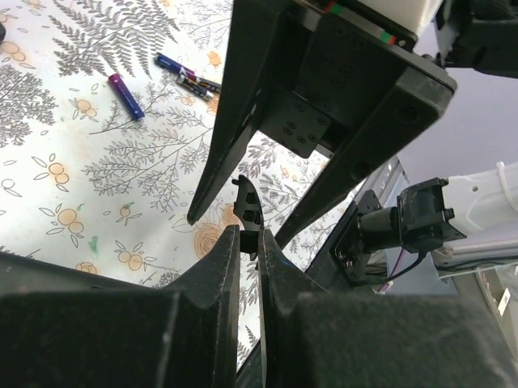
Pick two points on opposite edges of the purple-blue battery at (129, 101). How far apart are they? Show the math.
True span ~ 4.2 cm
Endpoints: (112, 75), (140, 118)
Span in the image = sqrt((140 - 112)**2 + (118 - 75)**2) = 51 px
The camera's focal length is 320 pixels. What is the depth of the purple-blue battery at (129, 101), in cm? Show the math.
Depth = focal length * true span / span in the image = 320 * 4.2 / 51 = 26.4 cm
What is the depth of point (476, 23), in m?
0.16
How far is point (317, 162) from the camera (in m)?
0.49
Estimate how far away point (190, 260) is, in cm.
28.8
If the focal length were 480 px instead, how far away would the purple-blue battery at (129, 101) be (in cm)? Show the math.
Depth = focal length * true span / span in the image = 480 * 4.2 / 51 = 39.5 cm
